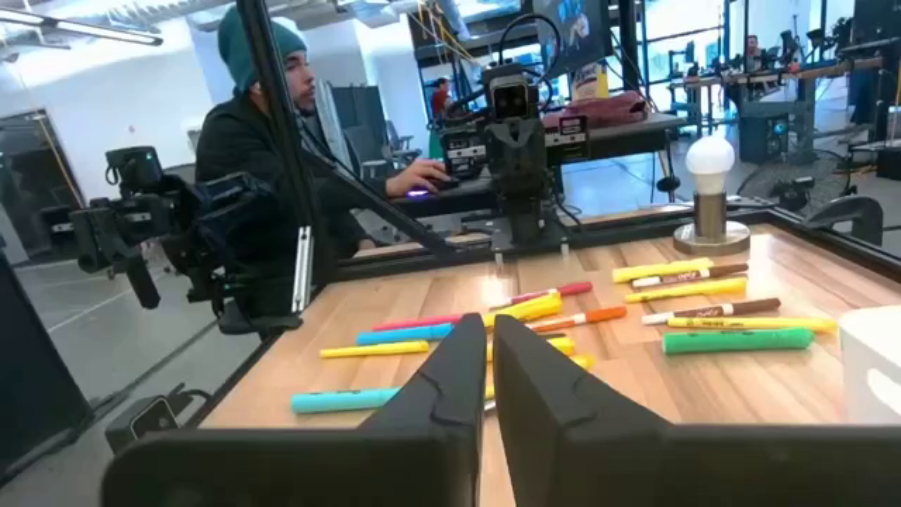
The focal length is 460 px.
i need the depth for the orange marker located at x=606, y=314 Answer: 51 centimetres.
i need the depth for the green marker located at x=770, y=338 Answer: 40 centimetres.
how much do we shift the wrist sideways to center the fingers on the orange marker located at x=606, y=314 Answer: 17 centimetres to the right.
how much sideways and how much vertical for the gripper to target the green marker located at x=770, y=338 Answer: 28 centimetres to the right and 15 centimetres down.
